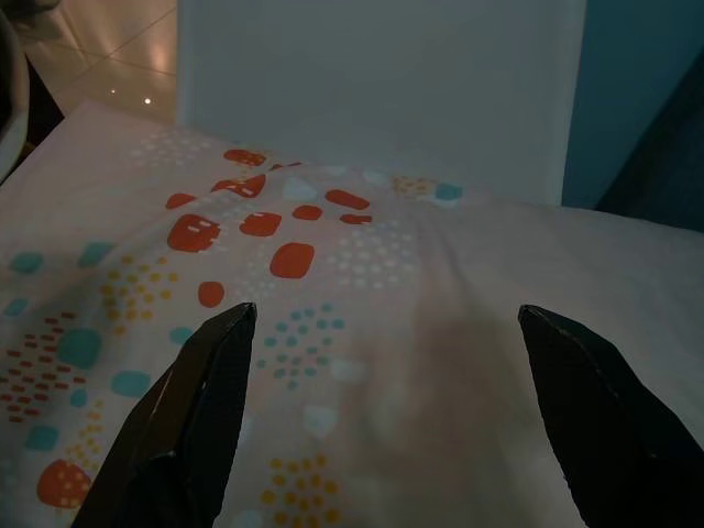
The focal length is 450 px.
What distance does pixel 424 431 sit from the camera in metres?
0.270

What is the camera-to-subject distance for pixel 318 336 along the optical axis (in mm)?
307

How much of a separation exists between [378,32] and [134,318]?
0.299 metres

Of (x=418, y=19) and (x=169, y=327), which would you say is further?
(x=418, y=19)

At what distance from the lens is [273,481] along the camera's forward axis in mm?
277

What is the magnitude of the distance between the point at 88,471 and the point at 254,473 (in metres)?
0.111

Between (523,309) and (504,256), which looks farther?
(504,256)

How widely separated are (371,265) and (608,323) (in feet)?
0.536

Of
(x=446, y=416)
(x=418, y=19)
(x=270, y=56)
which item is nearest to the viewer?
(x=446, y=416)

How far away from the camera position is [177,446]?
0.065 metres

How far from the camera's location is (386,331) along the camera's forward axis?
0.302m

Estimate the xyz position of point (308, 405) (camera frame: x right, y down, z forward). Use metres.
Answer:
(-0.028, 0.095, 0.289)

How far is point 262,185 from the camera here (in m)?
0.379

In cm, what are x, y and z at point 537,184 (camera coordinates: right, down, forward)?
(17.0, -6.9, 41.0)

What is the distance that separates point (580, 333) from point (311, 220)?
0.280 m

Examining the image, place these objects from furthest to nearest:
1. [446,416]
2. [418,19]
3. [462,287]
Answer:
[418,19]
[462,287]
[446,416]

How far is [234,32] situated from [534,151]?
29.1cm

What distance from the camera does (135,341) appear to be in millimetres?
312

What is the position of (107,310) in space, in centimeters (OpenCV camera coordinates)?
(-17.7, 3.7, 32.0)

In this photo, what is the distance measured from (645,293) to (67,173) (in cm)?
46.7

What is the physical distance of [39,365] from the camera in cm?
31.0

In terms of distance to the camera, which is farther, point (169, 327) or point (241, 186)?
point (241, 186)

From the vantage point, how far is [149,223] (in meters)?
0.349
